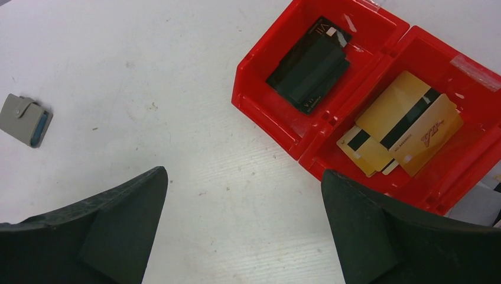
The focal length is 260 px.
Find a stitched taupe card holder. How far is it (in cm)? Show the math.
Pixel: (25, 118)
Edge pixels: (15, 137), (33, 100)
Size in the image = √((33 - 15)² + (137 - 100)²) = 41 px
Physical size ≈ 7.8 cm
Depth = focal length · physical size / size in the image = 260 · 7.8 / 41 = 49.5 cm
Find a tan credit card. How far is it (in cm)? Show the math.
Pixel: (439, 123)
Edge pixels: (400, 164), (455, 105)
Size in the image = √((455 - 400)² + (164 - 105)²) = 81 px
Physical size ≈ 8.9 cm
Depth = focal length · physical size / size in the image = 260 · 8.9 / 81 = 28.6 cm
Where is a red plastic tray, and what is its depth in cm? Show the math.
Pixel: (383, 53)
Edge pixels: (276, 20), (472, 187)
Size in the image = √((472 - 276)² + (187 - 20)²) = 257 px
Physical size ≈ 25.2 cm
Depth = focal length · physical size / size in the image = 260 · 25.2 / 257 = 25.5 cm
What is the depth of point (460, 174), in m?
0.224
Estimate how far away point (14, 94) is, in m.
0.530
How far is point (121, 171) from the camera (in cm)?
42.7
